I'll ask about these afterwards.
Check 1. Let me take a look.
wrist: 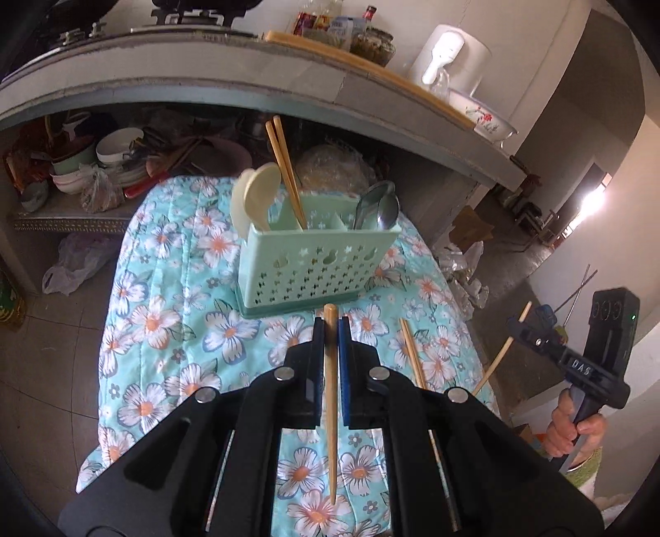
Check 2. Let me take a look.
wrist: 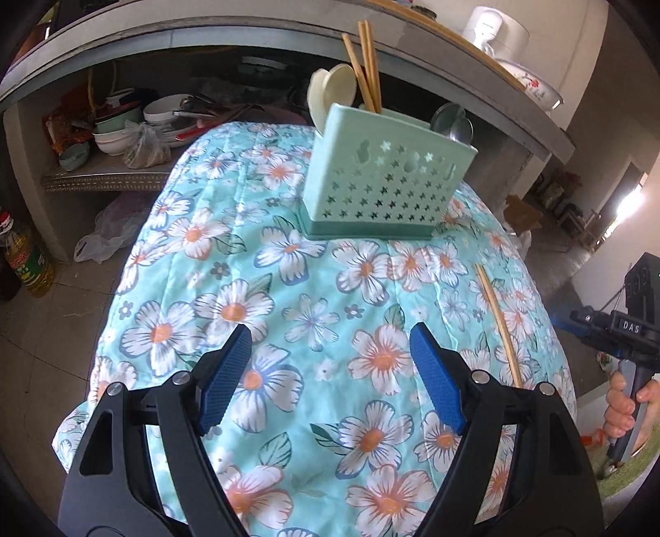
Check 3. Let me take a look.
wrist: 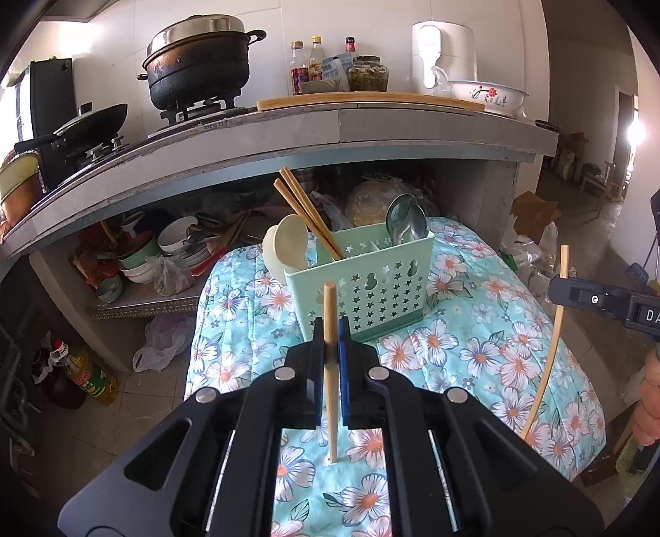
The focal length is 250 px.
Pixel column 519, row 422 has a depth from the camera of 20 centimetres.
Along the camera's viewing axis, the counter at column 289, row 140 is 36 centimetres out.
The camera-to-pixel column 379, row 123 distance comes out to 37 centimetres.
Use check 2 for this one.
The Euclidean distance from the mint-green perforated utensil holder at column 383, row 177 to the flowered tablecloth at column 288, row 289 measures 14 centimetres.
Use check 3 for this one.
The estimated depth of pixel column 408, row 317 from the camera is 35 centimetres.
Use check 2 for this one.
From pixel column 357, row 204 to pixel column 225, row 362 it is 21 centimetres.
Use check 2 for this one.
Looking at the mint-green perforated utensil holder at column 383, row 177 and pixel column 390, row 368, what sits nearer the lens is pixel column 390, row 368.
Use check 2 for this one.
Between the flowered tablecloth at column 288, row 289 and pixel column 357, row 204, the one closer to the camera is the flowered tablecloth at column 288, row 289.
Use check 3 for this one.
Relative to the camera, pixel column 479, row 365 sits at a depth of 28 centimetres.
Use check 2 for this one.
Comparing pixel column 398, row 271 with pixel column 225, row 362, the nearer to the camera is pixel column 225, row 362.
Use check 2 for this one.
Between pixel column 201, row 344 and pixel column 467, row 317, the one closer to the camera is pixel column 201, row 344.
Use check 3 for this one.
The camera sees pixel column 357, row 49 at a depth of 68 centimetres.
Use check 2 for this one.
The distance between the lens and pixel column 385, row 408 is 17 centimetres.
